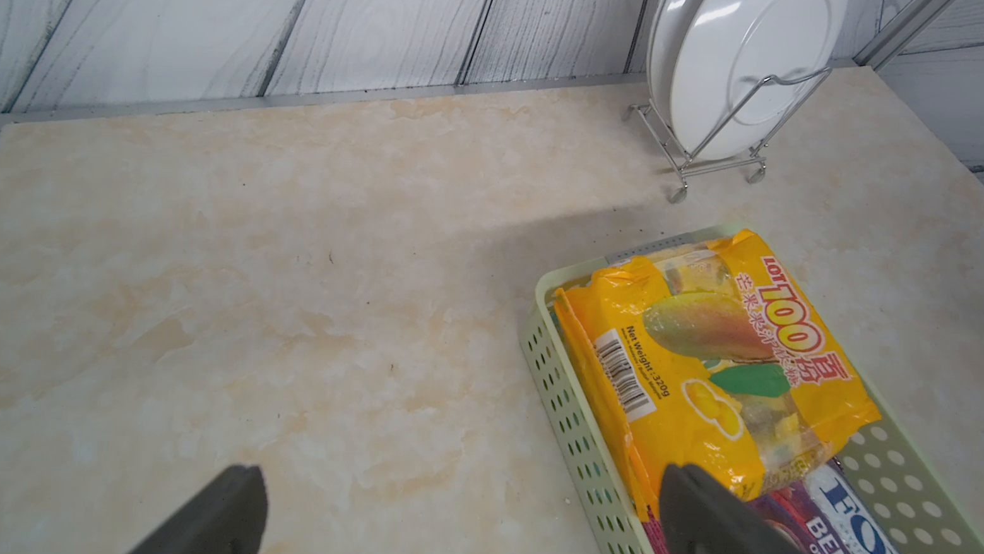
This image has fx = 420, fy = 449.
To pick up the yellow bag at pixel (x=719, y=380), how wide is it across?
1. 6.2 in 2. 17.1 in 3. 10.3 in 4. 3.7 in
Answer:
1
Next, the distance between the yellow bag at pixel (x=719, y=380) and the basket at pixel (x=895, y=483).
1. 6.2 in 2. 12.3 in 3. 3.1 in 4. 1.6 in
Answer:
1
